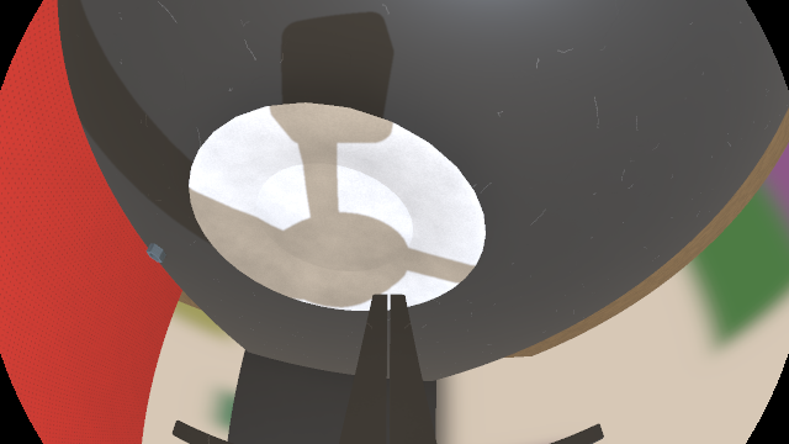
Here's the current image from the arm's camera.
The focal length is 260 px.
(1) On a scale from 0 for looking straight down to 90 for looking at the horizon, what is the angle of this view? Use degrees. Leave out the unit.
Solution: 49
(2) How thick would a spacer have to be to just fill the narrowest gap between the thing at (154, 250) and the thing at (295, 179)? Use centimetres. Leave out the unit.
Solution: 12.7
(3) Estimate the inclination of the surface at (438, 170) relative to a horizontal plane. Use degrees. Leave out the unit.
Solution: 24
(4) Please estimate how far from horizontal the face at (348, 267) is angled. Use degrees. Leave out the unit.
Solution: 3
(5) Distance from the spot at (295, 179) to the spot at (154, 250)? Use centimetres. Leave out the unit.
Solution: 20.9
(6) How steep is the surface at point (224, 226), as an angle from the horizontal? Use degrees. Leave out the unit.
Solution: 25
